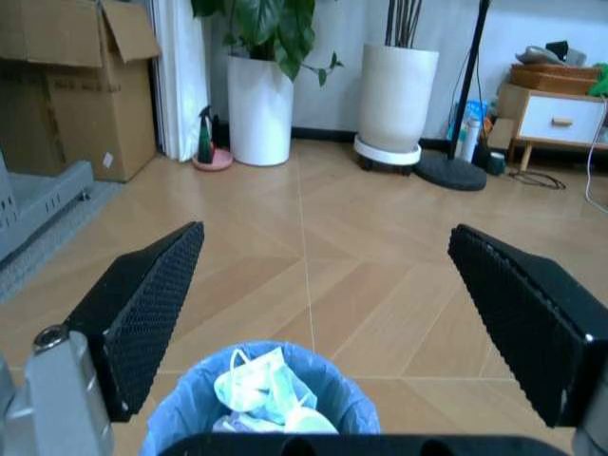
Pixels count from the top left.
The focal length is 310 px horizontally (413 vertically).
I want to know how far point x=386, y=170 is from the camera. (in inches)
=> 70.8 in, roughly.
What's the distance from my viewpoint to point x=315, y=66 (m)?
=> It's about 2.014 m away.
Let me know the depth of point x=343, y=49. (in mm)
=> Looks like 1992 mm.
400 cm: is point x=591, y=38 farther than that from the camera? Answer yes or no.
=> no
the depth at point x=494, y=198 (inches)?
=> Close to 64.4 in.
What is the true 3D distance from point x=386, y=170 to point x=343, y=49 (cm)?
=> About 68.1 cm apart.
